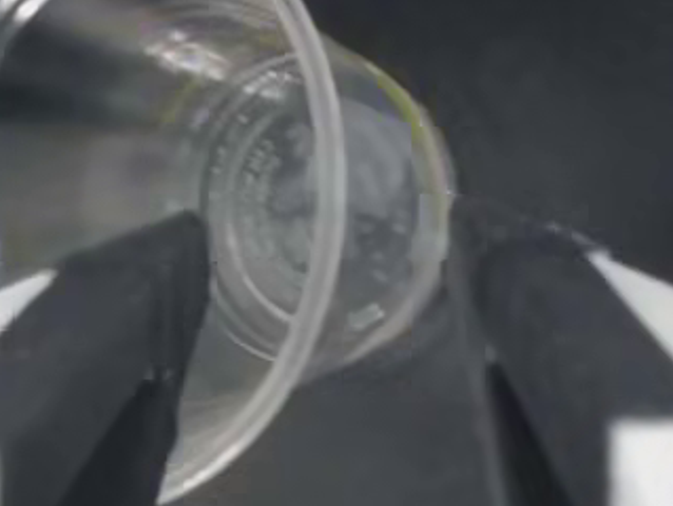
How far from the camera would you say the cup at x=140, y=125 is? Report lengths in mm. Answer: Around 245 mm
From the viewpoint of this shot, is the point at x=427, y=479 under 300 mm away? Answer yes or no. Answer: Yes
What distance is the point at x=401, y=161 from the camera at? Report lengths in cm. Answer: Around 24.0 cm
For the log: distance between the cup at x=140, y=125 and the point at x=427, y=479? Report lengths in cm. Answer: Around 8.2 cm
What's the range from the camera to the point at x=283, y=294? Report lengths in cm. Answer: Around 25.0 cm
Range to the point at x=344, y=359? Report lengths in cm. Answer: Around 24.5 cm
